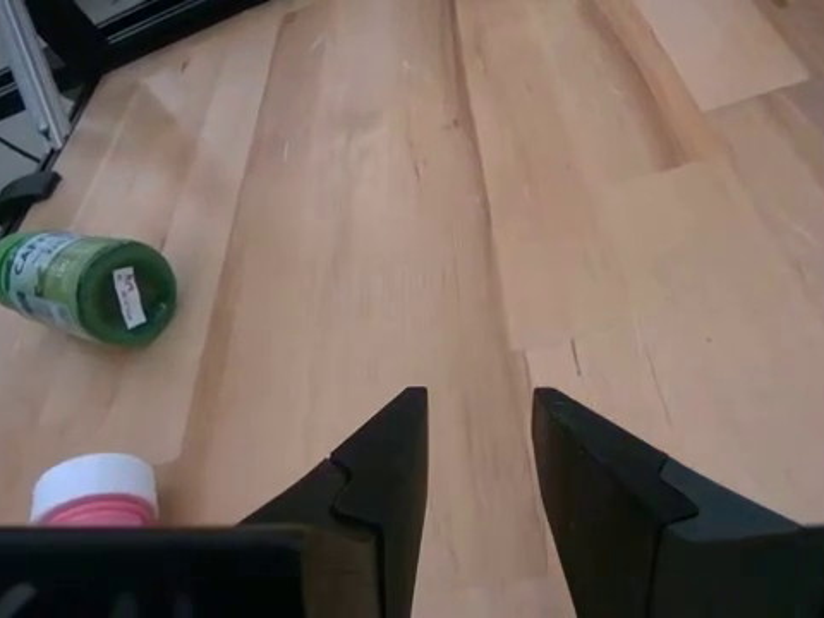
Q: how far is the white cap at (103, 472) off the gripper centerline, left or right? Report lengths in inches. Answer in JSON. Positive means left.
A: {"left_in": 4.8}
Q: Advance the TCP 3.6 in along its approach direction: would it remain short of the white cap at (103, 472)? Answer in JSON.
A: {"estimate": false}
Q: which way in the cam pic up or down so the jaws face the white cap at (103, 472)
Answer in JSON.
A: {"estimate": "down"}
